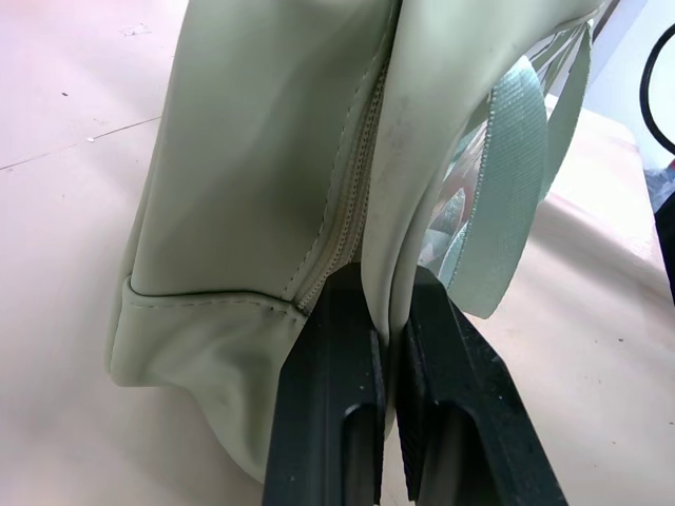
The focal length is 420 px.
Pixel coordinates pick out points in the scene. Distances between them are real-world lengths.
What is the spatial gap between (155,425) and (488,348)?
0.400 feet

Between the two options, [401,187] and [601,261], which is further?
[601,261]

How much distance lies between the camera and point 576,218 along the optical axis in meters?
0.363

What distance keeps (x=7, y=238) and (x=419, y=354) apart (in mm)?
201

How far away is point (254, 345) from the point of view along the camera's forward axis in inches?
4.50

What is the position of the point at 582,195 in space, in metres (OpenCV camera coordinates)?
(0.243, -0.057, 0.407)

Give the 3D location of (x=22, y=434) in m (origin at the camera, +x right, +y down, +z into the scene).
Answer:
(-0.099, 0.058, 0.129)

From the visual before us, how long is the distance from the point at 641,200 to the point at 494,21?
49.0 cm

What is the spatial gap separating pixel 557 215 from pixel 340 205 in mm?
329

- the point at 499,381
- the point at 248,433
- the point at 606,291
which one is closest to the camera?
the point at 499,381

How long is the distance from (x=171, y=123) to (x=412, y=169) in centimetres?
4.8

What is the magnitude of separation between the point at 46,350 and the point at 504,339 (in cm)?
21.1

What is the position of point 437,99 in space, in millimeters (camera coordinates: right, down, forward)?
(15, -23, 61)

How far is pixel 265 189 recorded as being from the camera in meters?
0.088

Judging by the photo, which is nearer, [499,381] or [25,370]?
[499,381]

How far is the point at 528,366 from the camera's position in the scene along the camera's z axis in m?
0.213

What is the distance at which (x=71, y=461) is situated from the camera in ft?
0.417

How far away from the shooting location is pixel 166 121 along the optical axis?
7.9cm

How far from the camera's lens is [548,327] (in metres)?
0.242

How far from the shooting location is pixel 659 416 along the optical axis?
21.2 cm

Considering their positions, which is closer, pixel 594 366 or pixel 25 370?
pixel 25 370

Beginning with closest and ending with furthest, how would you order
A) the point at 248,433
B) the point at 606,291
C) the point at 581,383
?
1. the point at 248,433
2. the point at 581,383
3. the point at 606,291

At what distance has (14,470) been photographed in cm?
12.2
